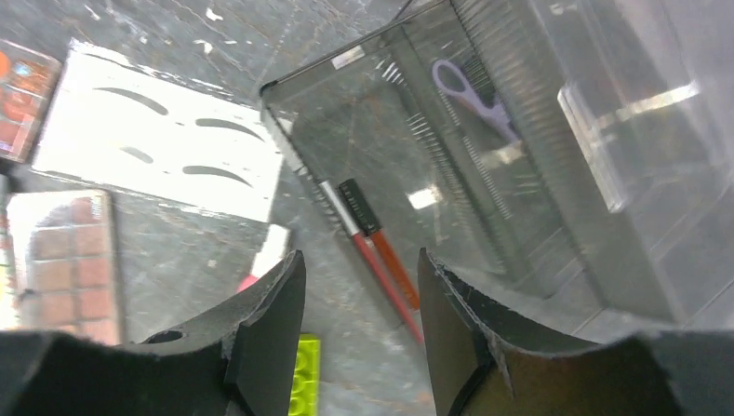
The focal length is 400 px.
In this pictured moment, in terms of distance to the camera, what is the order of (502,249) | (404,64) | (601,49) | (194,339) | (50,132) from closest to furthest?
(194,339) → (601,49) → (50,132) → (404,64) → (502,249)

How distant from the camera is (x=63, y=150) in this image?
0.264m

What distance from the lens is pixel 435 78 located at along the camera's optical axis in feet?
1.164

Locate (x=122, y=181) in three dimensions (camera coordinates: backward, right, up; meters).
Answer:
(-0.274, -0.168, 0.018)

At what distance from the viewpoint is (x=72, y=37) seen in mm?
268

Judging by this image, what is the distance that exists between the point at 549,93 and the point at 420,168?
14.9 cm

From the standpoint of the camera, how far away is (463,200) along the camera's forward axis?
0.361 metres

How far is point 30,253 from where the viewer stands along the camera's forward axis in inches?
10.09

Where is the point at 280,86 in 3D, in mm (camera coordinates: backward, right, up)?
(-226, -48, 68)

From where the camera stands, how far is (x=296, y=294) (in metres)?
0.124

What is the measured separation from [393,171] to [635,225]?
181mm

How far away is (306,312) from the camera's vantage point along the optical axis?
12.30 inches

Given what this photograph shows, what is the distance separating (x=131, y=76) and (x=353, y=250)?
20.4 centimetres

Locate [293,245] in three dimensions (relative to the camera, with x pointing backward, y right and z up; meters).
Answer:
(-0.311, -0.057, -0.029)

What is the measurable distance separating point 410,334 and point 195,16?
0.300 metres

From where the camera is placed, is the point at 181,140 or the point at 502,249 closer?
the point at 181,140

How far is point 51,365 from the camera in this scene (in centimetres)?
3.3

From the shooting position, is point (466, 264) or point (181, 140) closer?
point (181, 140)

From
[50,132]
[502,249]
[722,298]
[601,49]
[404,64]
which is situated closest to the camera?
[601,49]

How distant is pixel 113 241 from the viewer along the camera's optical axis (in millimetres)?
272

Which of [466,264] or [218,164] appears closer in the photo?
[218,164]

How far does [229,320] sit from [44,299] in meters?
0.254

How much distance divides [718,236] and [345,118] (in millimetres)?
256
